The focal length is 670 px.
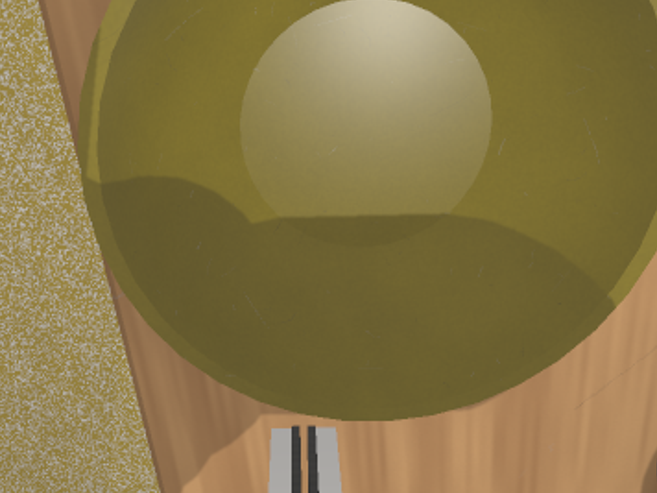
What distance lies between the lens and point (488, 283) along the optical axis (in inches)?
5.40

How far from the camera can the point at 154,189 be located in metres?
0.122

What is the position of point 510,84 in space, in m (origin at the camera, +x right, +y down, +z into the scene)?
(0.034, -0.031, 0.130)

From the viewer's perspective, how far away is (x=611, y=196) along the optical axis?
0.121 metres

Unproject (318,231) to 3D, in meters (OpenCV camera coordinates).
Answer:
(-0.002, -0.003, 0.144)

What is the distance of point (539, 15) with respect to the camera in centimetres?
11.9

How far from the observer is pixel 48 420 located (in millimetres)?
1246

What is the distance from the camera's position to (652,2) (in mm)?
99

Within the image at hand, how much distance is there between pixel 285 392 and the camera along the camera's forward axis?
125 mm

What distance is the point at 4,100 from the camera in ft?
3.293
